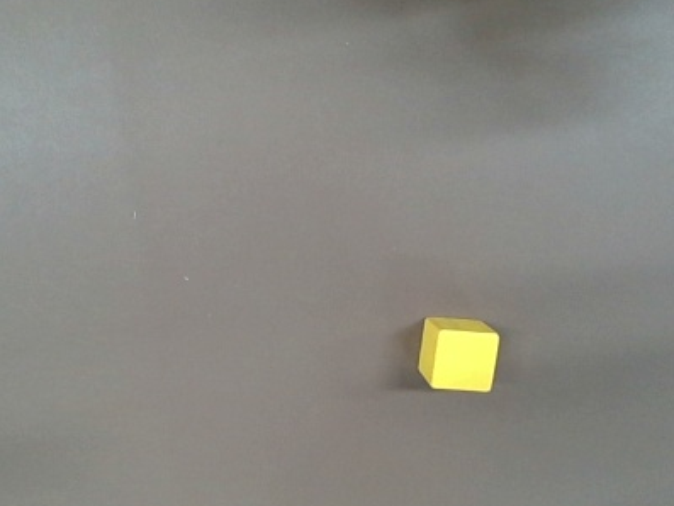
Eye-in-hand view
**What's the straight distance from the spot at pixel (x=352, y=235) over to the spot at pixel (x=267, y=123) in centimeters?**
11.3 cm

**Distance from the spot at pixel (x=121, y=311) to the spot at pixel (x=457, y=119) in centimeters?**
31.7 cm

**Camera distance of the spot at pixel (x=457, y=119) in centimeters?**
54.7 cm

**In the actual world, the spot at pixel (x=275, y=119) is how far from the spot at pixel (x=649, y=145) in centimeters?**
30.3 cm

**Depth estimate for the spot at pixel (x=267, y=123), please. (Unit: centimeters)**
53.3 cm

